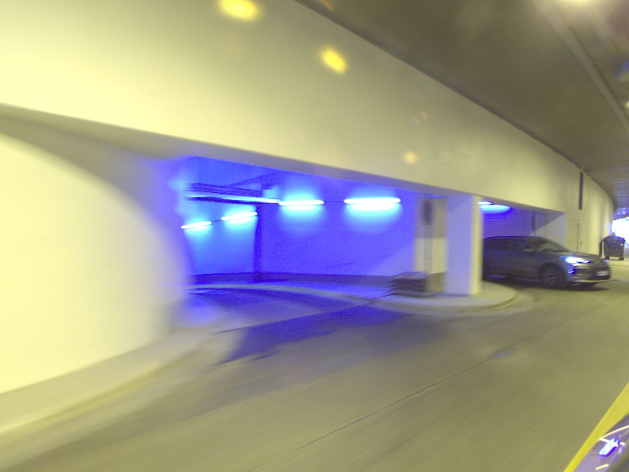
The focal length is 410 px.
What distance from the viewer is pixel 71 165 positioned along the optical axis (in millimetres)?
3948

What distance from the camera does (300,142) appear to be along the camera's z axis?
5529mm

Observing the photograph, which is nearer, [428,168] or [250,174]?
[428,168]

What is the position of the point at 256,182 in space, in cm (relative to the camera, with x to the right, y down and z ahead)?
(-183, -161, 1280)

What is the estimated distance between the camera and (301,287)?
12.0 m

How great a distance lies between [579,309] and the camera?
347 inches

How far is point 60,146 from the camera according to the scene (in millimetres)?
3833

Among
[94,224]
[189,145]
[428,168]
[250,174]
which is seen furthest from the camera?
[250,174]

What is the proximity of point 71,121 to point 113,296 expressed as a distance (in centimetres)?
188

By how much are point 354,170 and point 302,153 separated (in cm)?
130

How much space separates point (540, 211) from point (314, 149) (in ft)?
49.6

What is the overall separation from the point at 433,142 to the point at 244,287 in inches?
299

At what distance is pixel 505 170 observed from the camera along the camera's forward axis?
444 inches

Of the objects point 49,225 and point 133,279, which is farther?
point 133,279

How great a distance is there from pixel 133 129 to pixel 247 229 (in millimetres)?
10834

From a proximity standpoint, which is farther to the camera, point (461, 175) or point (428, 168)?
point (461, 175)

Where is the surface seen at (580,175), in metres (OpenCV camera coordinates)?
(11.38, -2.52, 18.70)

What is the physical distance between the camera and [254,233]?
14.5 meters

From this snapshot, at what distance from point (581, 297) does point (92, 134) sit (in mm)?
11331

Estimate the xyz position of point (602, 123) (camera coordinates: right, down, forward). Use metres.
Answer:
(7.86, -2.96, 11.95)

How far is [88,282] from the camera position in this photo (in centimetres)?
416

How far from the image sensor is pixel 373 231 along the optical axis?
11683 millimetres

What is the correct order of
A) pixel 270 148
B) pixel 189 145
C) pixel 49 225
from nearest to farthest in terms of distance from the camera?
pixel 49 225 < pixel 189 145 < pixel 270 148
